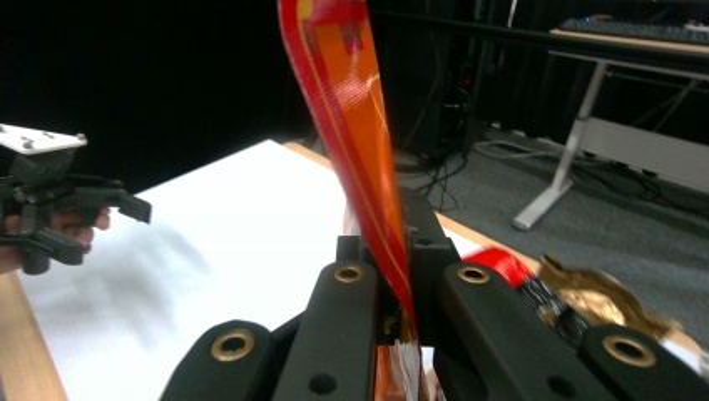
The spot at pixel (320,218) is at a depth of 61.1 cm.
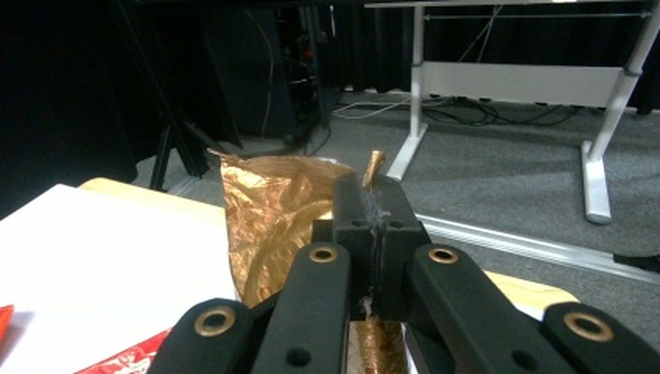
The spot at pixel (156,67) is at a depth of 137.0 cm.
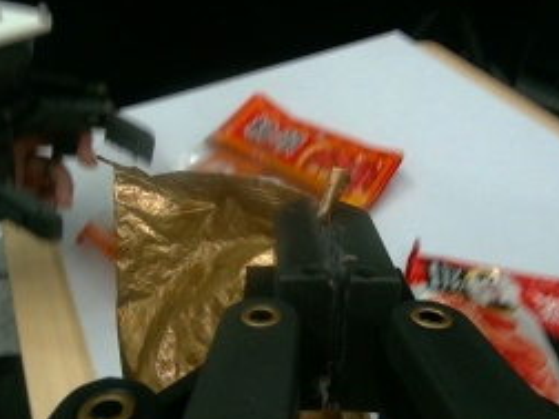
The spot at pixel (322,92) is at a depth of 57.5 cm.
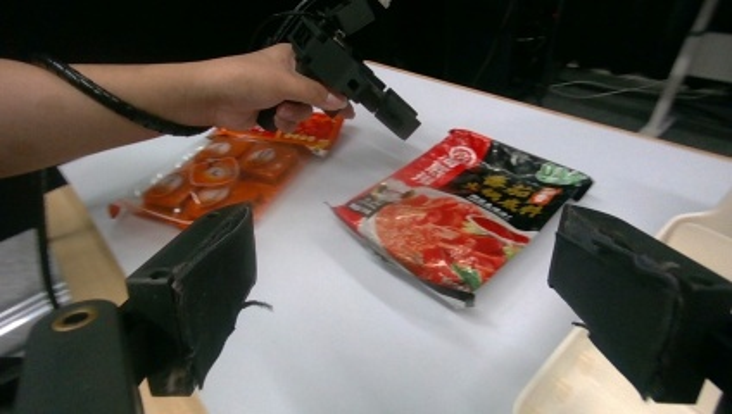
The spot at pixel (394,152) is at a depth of 45.3 cm.
